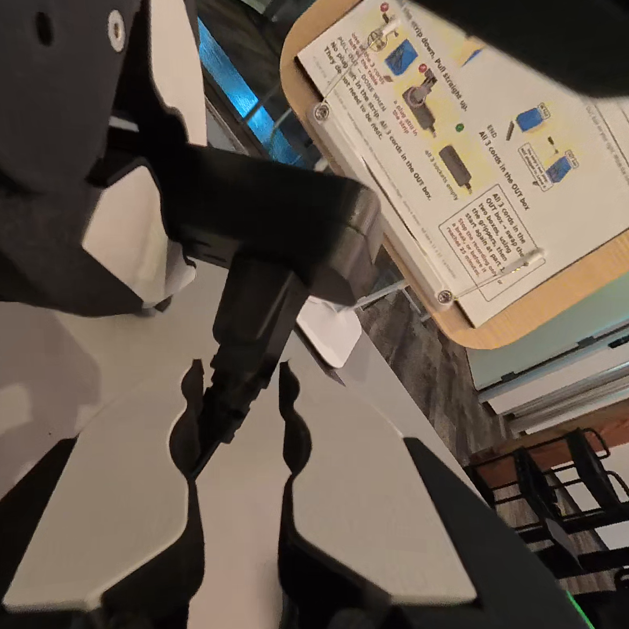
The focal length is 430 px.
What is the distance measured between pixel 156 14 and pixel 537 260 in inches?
15.47

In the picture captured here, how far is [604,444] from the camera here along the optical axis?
253.2cm

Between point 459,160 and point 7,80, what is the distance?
0.413 meters

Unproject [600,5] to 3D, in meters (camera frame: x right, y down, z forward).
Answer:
(0.022, -0.023, 0.043)

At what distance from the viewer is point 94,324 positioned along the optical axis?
0.258m

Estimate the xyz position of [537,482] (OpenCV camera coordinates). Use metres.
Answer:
(1.164, 0.923, 2.404)

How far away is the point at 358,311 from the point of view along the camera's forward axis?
3.005 meters

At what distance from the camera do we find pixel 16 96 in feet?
0.189

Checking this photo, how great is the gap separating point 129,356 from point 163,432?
19.8 centimetres

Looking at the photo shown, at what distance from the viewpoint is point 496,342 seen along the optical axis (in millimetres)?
442

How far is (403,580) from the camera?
0.063 meters

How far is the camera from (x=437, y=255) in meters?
0.425

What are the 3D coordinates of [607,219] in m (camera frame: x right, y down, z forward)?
(0.242, -0.072, 0.433)

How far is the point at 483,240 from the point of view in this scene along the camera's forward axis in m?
0.430

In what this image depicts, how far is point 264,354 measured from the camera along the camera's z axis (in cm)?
12.2
